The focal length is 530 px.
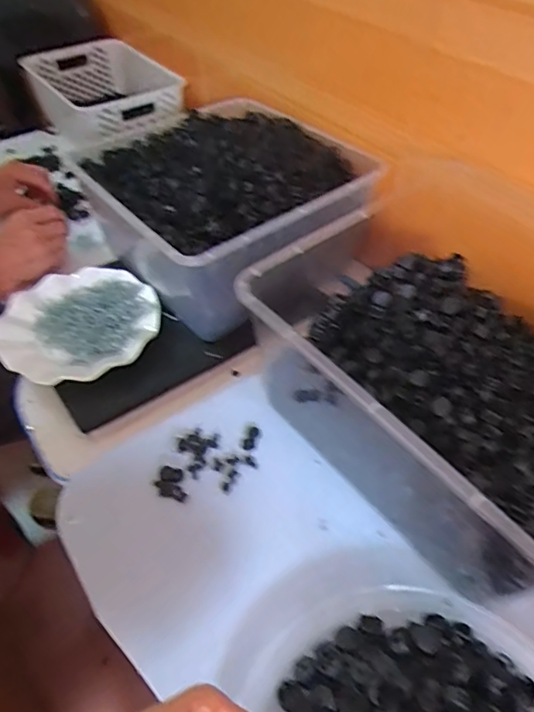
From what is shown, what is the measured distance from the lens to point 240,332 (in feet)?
2.068

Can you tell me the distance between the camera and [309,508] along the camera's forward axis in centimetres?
44.0

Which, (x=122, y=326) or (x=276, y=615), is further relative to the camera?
(x=122, y=326)

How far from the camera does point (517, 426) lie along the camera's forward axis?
431 mm

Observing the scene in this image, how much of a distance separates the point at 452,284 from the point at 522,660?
1.079 feet

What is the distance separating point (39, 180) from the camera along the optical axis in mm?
865

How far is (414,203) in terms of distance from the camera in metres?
0.634

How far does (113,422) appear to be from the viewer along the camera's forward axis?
56.9 cm

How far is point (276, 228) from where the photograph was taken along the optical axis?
550 mm

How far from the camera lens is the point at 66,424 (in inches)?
22.04

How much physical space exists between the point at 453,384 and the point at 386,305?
0.315 feet

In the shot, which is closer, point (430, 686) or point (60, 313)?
point (430, 686)

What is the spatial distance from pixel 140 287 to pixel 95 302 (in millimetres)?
57

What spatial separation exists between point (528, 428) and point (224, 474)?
0.248 metres

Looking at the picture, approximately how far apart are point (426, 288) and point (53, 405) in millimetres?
402

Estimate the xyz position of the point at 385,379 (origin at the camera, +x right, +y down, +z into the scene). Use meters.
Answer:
(0.105, 0.021, 0.475)

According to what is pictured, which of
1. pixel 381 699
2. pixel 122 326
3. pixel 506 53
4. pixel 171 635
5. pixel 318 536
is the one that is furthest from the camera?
pixel 122 326

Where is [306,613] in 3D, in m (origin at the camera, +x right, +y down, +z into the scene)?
(0.028, 0.182, 0.378)

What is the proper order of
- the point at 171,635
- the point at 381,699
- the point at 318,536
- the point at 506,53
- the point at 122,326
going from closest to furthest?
the point at 381,699, the point at 171,635, the point at 318,536, the point at 506,53, the point at 122,326

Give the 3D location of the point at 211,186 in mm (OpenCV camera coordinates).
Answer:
(-69, -210, 662)

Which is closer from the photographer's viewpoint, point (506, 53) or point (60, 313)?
point (506, 53)

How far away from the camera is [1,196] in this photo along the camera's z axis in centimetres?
84.4

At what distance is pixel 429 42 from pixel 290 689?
0.562 m
